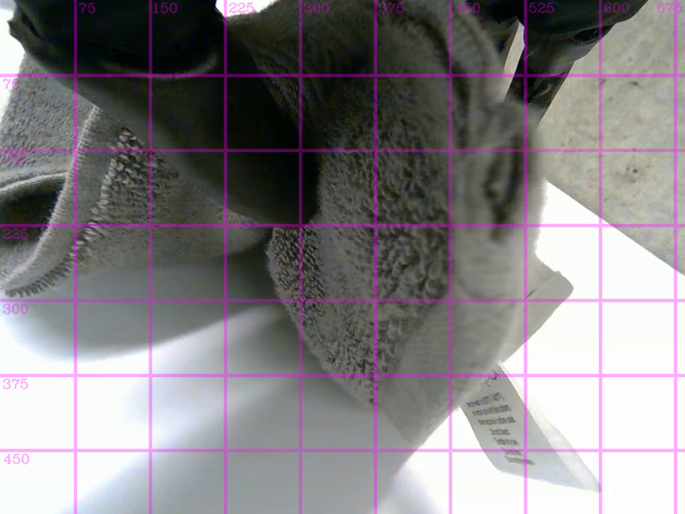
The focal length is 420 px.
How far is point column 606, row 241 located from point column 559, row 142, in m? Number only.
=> 0.182
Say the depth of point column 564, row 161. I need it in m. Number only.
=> 0.648
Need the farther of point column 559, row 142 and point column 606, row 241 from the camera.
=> point column 559, row 142
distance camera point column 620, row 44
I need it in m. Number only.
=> 0.576
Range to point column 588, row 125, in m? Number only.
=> 0.619
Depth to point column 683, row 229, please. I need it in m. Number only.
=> 0.570
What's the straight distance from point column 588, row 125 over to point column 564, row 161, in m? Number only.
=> 0.058
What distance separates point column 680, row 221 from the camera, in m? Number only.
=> 0.571
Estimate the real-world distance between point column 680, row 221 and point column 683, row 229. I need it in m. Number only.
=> 0.012
